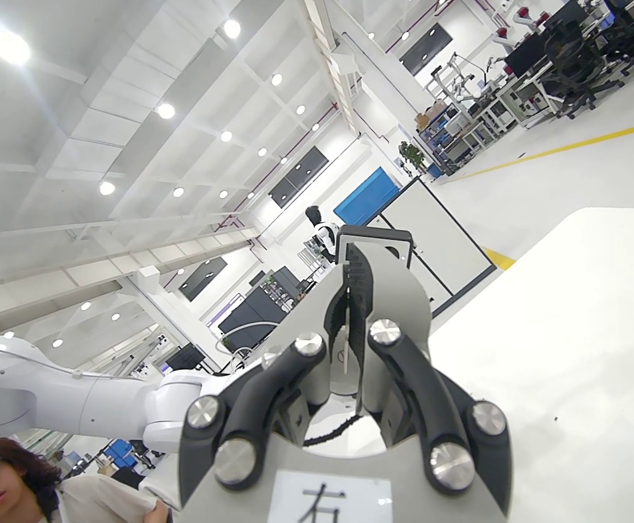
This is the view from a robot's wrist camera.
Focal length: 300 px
Looking at this photo, what's the depth of point (629, 287) (inches)?
Answer:
11.7
What depth does the camera see point (401, 402) at (inches)?
Answer:
3.0
Length of the straight line joining point (152, 339) and point (602, 99) (inches)?
Answer:
308.7
How far does the camera sit from point (602, 99) (inches)?
Answer:
118.2
Depth of point (71, 402) from the viewer (inches)?
Answer:
15.8
What's the depth to point (36, 418) (inches)?
Answer:
15.5
Which is closer to the camera if you compare point (574, 57) and point (152, 339)?
Answer:
point (574, 57)
